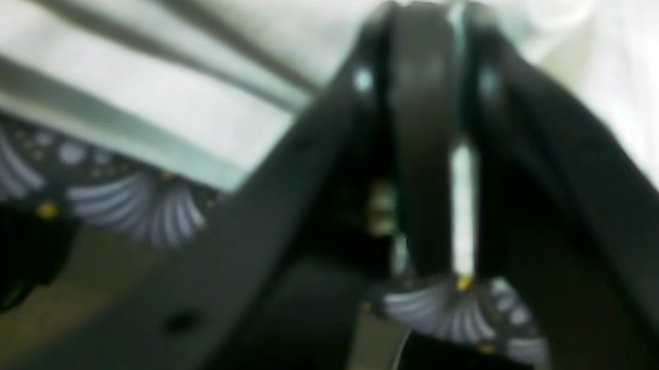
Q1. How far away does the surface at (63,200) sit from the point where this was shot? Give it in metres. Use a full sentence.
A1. The surface at (63,200) lies at roughly 0.156 metres from the camera.

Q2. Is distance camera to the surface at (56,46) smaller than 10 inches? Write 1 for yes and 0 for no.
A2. 1

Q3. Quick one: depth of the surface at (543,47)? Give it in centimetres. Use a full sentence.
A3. From the lens, the surface at (543,47) is about 13.2 centimetres away.

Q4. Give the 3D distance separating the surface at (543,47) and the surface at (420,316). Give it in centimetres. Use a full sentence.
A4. Going straight from the surface at (543,47) to the surface at (420,316) covers 7.9 centimetres.

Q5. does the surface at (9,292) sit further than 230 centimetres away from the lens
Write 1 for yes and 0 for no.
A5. 0

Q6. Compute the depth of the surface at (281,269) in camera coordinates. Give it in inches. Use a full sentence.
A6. Looking through the camera, the surface at (281,269) is about 2.7 inches away.

